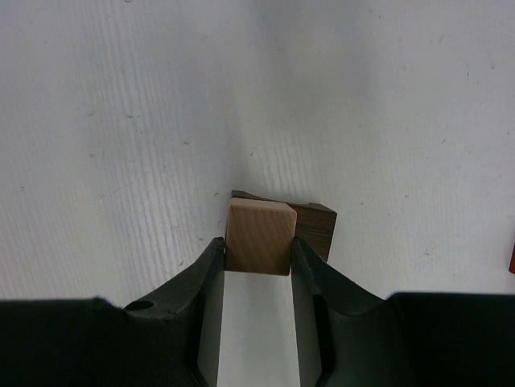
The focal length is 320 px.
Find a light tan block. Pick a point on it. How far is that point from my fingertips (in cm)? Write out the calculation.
Where the fingertips would meet: at (260, 236), depth ≈ 14.9 cm
Light tan block: at (260, 233), depth ≈ 13.8 cm
Ahead = object depth - fingertip depth = 13.8 - 14.9 = -1.1 cm
Right of the fingertips ≈ 0.0 cm
Down from the fingertips ≈ -0.3 cm
Total distance = √(ahead² + right² + down²) = √((-1.1)² + 0.0² + (-0.3)²) = 1.1 cm
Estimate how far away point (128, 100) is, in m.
0.181
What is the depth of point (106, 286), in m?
0.192
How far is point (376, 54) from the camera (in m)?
0.193
